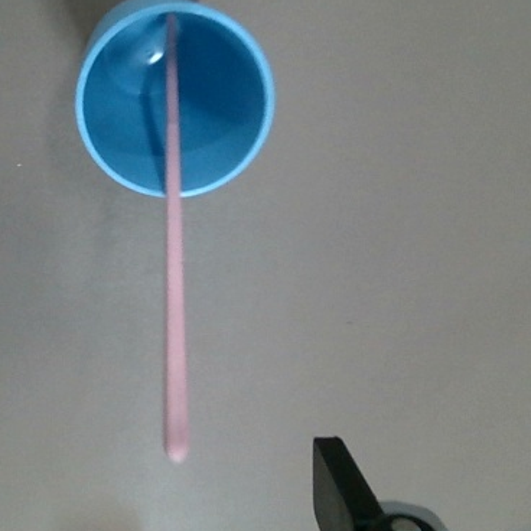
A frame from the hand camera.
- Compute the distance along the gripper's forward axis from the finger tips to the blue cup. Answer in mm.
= 121
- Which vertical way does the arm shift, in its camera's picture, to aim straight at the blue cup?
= up
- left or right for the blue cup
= right
